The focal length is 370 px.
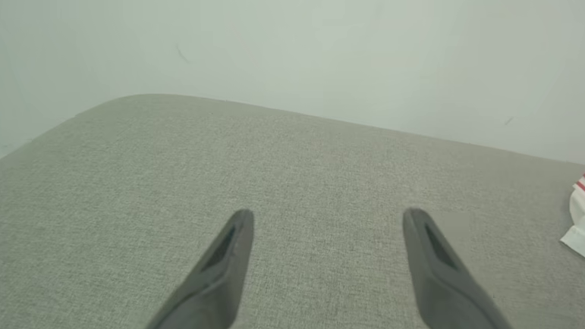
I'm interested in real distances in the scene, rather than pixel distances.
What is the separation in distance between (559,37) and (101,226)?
684 mm

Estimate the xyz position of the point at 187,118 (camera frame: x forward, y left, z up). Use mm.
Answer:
(452, 121, 52)

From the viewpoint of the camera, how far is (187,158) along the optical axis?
0.36 m

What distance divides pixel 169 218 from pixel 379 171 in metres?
0.20

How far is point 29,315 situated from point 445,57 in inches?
24.77

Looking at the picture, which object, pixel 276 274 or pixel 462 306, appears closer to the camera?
pixel 462 306

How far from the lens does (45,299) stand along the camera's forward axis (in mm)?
215

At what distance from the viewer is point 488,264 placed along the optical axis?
253 mm

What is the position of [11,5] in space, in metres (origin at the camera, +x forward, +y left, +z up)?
(0.697, 0.487, 0.274)

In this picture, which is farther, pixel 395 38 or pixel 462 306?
pixel 395 38

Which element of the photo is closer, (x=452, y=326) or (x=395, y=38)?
(x=452, y=326)

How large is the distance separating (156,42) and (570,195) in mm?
661

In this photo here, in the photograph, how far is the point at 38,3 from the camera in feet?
2.26

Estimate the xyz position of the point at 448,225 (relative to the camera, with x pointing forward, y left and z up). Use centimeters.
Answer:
(28.9, -12.8, -4.9)

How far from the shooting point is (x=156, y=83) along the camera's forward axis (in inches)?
28.14

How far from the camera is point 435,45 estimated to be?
60.9 centimetres

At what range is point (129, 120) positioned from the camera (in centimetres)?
43.9

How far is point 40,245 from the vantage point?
25.1cm

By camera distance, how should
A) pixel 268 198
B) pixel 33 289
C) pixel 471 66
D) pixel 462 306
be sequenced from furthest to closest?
pixel 471 66
pixel 268 198
pixel 33 289
pixel 462 306

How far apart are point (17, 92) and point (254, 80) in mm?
476

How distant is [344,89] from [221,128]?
0.30 m

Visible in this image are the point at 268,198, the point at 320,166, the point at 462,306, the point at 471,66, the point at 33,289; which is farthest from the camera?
the point at 471,66

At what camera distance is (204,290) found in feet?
0.26
